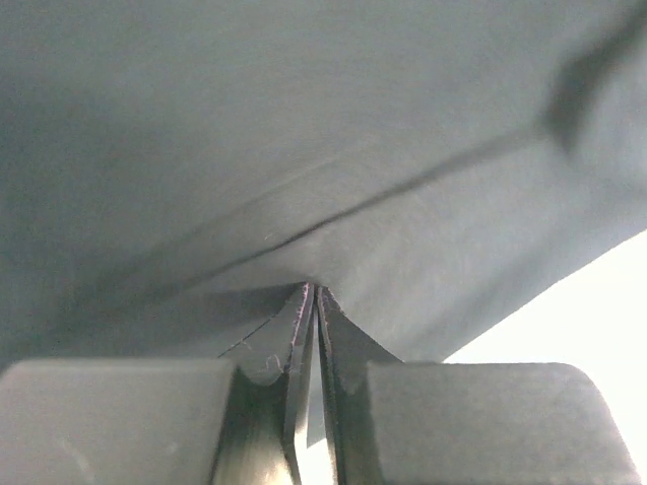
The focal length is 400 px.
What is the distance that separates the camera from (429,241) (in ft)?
0.541

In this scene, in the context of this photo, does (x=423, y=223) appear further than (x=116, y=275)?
Yes

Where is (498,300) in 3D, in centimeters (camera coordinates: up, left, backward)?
(-3.1, -9.2, -20.9)

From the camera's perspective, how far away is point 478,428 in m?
0.030

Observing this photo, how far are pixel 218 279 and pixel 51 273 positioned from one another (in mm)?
45

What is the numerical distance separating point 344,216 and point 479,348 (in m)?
0.139

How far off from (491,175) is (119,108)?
5.35 inches

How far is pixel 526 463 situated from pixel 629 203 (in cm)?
23.8

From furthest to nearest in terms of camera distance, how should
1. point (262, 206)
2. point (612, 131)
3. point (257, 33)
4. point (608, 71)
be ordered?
point (612, 131)
point (608, 71)
point (262, 206)
point (257, 33)

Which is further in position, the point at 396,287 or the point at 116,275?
the point at 396,287

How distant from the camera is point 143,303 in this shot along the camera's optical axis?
0.391ft

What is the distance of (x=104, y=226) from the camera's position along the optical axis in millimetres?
103

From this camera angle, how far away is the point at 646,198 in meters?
0.215

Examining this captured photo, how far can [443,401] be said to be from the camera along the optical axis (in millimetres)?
31

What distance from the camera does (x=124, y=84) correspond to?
92 mm

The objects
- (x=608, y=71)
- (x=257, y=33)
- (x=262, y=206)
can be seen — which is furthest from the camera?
(x=608, y=71)

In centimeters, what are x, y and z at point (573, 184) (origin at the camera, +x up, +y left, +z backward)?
(2.8, -11.8, -18.9)

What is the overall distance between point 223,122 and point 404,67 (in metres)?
0.055

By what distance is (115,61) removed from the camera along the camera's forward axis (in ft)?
0.291

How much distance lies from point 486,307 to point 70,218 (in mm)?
189

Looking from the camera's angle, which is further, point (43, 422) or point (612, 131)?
point (612, 131)

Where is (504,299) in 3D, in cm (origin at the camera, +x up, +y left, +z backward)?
(-3.0, -9.5, -21.1)

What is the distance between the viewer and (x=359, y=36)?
0.347 ft
